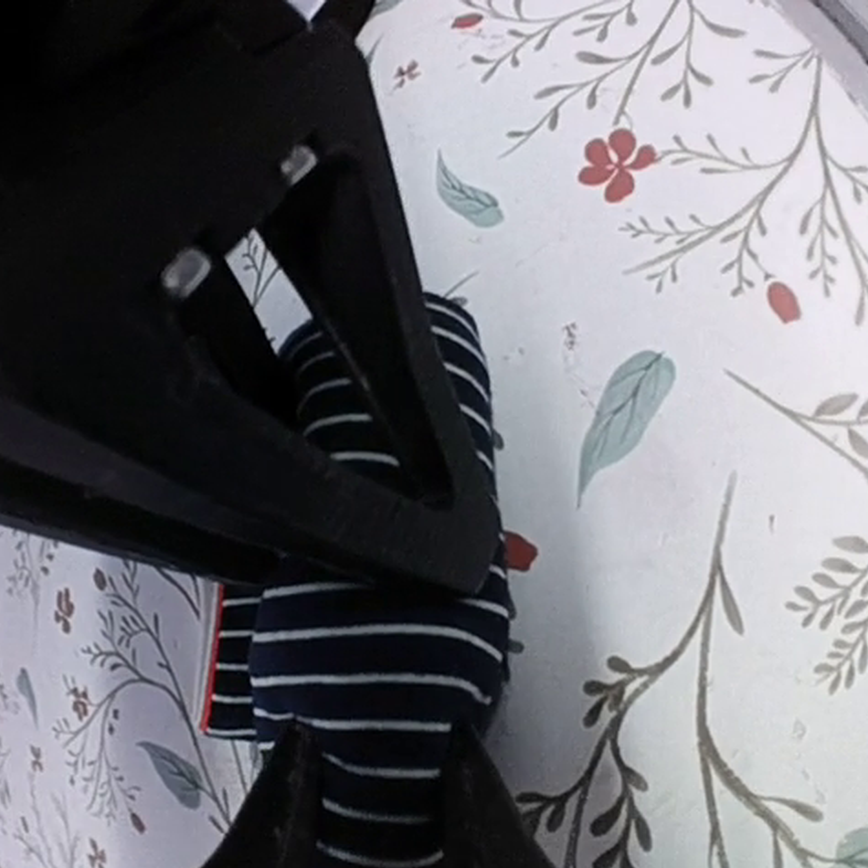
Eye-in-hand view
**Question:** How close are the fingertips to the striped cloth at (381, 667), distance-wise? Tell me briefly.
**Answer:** 2 cm, roughly.

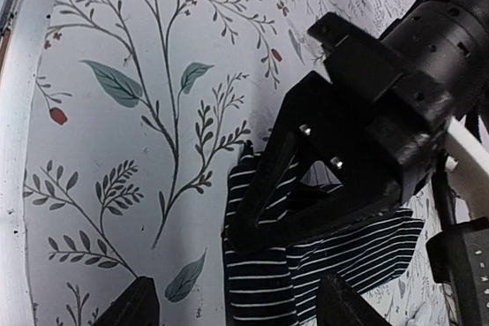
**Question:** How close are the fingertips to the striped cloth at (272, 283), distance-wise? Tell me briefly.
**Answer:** 4 cm, roughly.

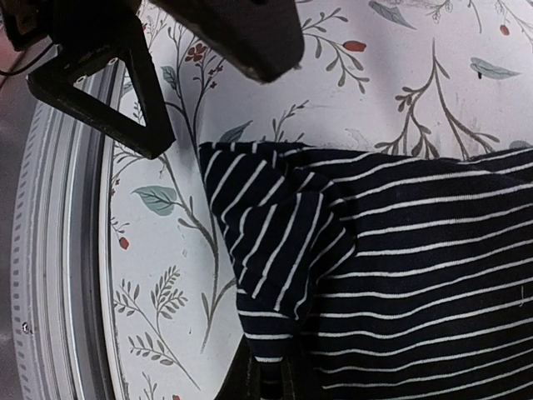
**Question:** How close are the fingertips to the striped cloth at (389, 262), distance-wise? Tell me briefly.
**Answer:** 5 cm, roughly.

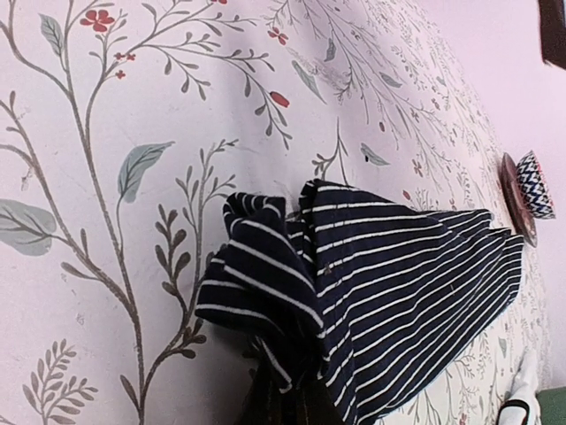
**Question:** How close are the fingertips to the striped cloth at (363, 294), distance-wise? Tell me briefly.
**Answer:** 4 cm, roughly.

